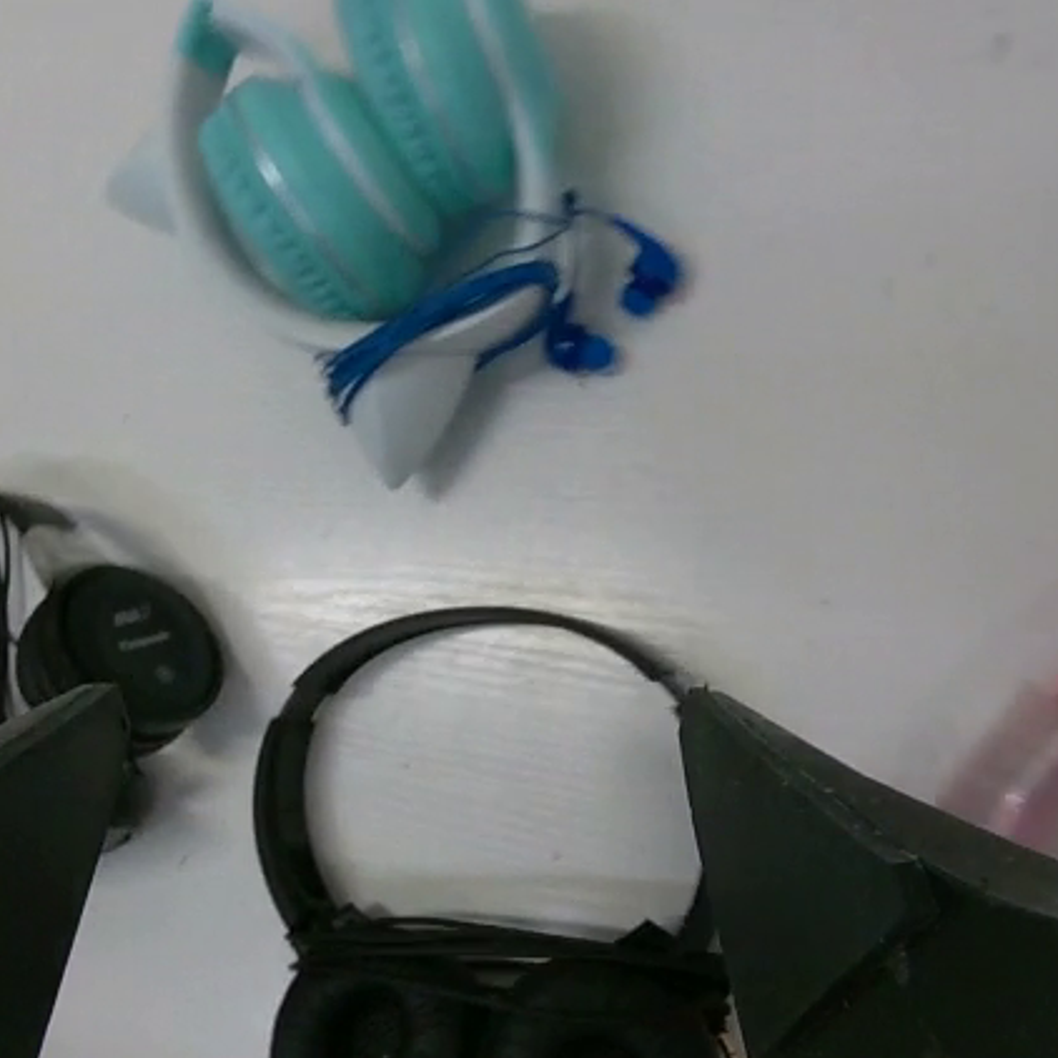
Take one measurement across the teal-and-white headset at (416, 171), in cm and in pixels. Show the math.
Actual span ≈ 12.2 cm
Edge pixels: (227, 284), (555, 90)
Span in pixels = √((555 − 227)² + (284 − 90)²) = 381 px
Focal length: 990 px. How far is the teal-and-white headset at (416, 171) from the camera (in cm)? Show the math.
Distance from the camera = focal length × actual span / span in pixels = 990 × 12.2 / 381 = 31.7 cm
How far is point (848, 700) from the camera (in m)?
0.290
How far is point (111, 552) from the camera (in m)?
0.402
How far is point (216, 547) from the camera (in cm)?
38.2
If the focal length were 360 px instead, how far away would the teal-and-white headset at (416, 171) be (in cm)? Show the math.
Distance from the camera = focal length × actual span / span in pixels = 360 × 12.2 / 381 = 11.5 cm
